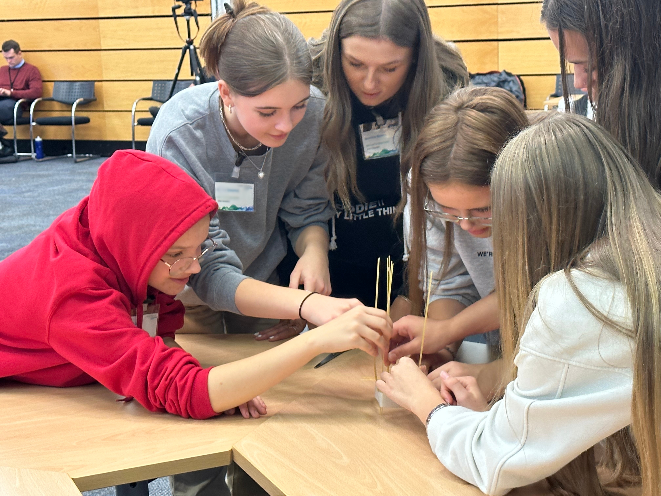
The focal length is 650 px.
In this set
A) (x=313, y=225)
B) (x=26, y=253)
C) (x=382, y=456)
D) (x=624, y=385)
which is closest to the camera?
(x=624, y=385)

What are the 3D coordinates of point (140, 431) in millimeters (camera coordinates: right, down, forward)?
(-338, 325, 1158)

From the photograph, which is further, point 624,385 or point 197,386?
point 197,386

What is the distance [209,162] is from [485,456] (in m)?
0.98

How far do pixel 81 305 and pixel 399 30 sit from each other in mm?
930

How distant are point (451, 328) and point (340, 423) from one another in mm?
375

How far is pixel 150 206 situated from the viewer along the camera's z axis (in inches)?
49.8

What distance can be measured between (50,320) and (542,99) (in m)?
6.11

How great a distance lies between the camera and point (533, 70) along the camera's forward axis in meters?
6.35

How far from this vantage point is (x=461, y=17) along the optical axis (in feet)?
21.2

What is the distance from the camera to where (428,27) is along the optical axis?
157cm

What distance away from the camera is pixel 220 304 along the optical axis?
59.5 inches

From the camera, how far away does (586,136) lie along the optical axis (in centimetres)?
95

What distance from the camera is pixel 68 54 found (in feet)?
28.0

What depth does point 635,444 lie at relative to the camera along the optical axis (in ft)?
3.07

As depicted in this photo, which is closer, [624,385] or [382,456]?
[624,385]

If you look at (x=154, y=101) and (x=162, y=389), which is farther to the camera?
(x=154, y=101)

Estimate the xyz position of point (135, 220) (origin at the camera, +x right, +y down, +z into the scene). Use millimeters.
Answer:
(-376, -52, 1254)

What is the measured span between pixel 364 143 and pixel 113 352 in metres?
0.85

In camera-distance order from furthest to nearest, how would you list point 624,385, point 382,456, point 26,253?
point 26,253 > point 382,456 > point 624,385

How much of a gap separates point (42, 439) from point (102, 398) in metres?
0.19

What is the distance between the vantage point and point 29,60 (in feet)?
28.6

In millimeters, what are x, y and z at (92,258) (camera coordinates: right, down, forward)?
(-462, 20, 1270)
